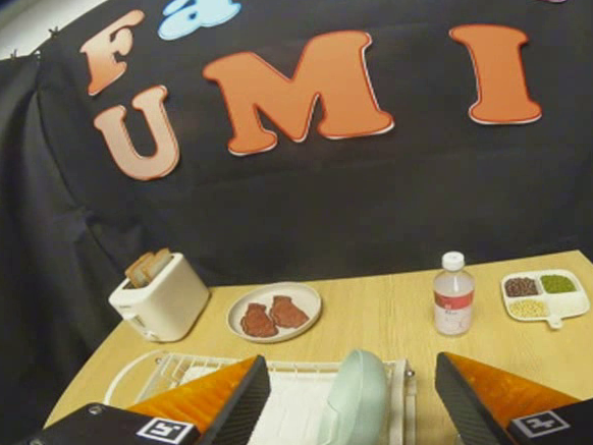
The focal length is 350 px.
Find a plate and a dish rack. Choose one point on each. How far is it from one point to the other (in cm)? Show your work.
Plate: at (301, 292), depth ~ 69.3 cm
Dish rack: at (282, 443), depth ~ 39.6 cm
Difference across the image ~ 17.2 cm
Depth difference = 69.3 - 39.6 = 29.7 cm
Straight-line distance = sqrt(difference across the image**2 + depth difference**2) = sqrt(17.2**2 + 29.7**2) = 34.3 cm
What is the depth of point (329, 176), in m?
0.630
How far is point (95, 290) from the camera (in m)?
0.890
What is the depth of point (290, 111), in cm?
57.1
